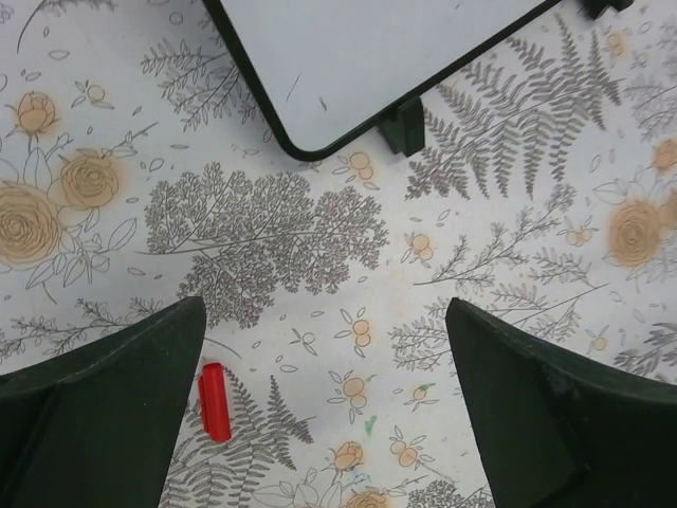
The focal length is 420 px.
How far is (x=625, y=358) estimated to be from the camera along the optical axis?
0.284 m

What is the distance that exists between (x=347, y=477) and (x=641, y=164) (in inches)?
10.89

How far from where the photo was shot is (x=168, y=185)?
0.708ft

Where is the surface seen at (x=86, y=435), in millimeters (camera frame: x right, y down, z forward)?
(-47, 34, 79)

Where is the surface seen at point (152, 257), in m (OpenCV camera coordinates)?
(-0.094, 0.000, 0.218)

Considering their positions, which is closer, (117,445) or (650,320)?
(117,445)

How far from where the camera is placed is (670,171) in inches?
10.81

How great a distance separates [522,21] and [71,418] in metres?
0.258

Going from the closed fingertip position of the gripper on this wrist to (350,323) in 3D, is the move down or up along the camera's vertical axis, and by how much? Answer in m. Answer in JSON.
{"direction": "down", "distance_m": 0.020}

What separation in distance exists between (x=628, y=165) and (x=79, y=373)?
0.319 meters

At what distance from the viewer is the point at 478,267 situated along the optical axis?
0.255 m

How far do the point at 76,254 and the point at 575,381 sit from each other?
22.3 centimetres

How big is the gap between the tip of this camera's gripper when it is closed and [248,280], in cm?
9.1

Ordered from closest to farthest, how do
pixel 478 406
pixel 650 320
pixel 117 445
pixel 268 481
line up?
pixel 117 445 < pixel 478 406 < pixel 268 481 < pixel 650 320

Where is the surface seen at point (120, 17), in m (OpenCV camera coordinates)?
(-0.104, -0.119, 0.203)

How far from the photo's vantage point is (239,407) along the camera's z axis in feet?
0.773

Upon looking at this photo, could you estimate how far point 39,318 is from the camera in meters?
0.211

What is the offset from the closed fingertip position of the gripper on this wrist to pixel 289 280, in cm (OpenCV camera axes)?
(-2.2, -0.5, 8.4)

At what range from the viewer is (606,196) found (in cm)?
26.7

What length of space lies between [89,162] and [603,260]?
1.028ft

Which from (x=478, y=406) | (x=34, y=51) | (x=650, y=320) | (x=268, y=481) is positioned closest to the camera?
(x=478, y=406)

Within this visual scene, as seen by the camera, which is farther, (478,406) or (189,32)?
(189,32)

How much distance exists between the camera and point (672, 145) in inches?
10.73

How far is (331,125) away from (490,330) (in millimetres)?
128

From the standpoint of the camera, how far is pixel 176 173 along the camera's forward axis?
0.709 ft

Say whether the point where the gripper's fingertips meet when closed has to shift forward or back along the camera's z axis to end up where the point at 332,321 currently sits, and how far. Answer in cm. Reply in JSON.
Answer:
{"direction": "forward", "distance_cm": 9.1}
